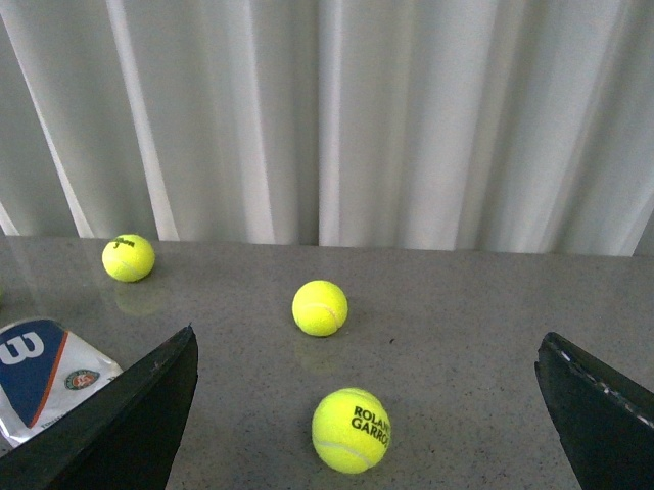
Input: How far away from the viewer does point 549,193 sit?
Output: ~62.8 centimetres
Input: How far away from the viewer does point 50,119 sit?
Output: ~59.1 centimetres
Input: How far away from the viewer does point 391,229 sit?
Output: ~71.9 centimetres
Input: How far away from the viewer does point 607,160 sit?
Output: ~63.9 centimetres
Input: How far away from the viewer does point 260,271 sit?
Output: ~63.1 centimetres
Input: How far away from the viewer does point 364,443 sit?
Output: ~32.4 centimetres
